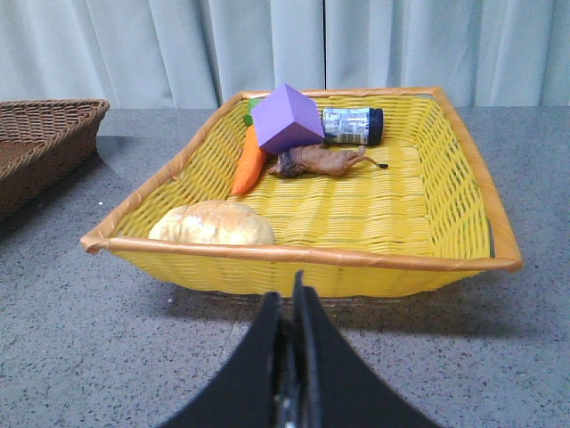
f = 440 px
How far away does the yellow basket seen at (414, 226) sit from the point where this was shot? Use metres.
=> Somewhere near 0.413 m.
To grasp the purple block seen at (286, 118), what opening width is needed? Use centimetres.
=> It's about 8.0 cm across.
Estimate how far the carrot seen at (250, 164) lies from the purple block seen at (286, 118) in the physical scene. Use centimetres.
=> They're about 6.6 cm apart.
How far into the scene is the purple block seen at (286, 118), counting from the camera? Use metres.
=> I'd say 0.495 m.
